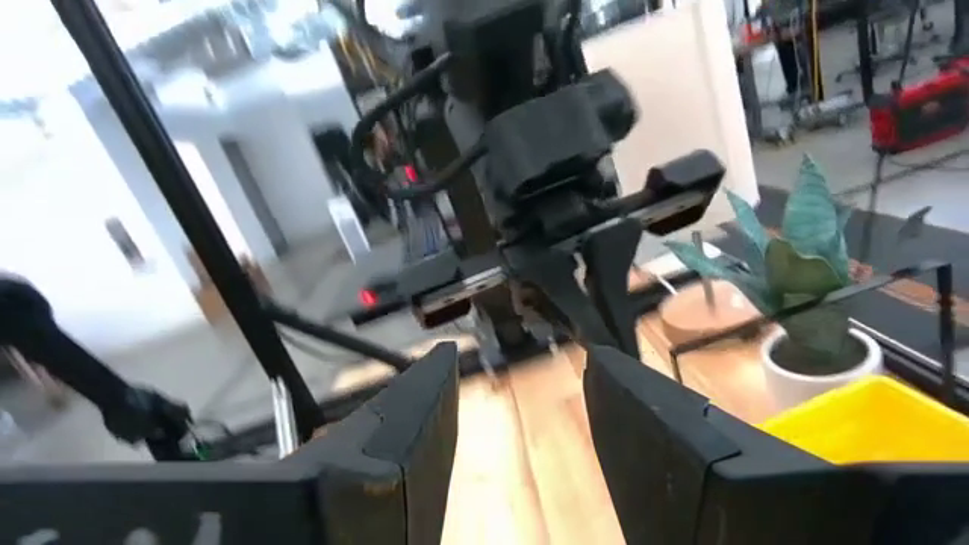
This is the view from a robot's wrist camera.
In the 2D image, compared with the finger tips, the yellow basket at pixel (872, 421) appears lower.
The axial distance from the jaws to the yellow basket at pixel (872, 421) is 0.198 m.
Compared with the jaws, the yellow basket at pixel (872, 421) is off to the right.
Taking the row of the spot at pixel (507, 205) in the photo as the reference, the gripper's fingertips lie below it.
